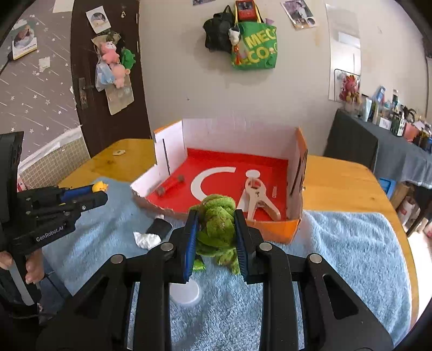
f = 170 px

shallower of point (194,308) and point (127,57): point (194,308)
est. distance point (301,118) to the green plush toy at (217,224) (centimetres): 130.8
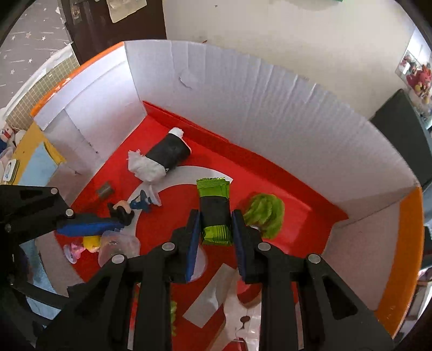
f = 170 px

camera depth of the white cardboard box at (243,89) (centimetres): 8.9
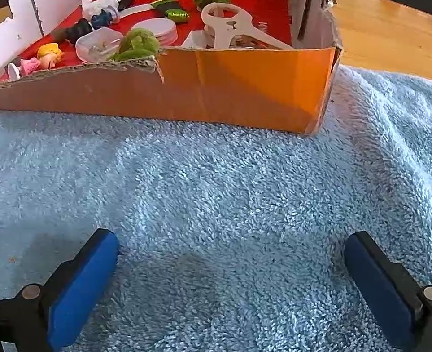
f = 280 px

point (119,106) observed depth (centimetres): 12.3
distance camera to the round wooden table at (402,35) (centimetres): 19.1
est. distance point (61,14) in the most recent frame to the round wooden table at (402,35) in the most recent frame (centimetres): 33.0
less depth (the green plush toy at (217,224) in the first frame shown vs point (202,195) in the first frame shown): green plush toy at (217,224) in the first frame shown
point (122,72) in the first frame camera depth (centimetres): 100.6
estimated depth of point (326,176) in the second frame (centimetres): 9.5
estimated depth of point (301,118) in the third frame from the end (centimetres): 110.6
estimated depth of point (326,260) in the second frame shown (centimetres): 10.9
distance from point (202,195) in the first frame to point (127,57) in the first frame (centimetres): 147.7
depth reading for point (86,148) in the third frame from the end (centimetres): 99.0
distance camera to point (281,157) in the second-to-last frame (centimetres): 11.1
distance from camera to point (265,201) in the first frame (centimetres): 25.1
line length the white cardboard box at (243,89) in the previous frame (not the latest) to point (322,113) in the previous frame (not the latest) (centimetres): 4.8
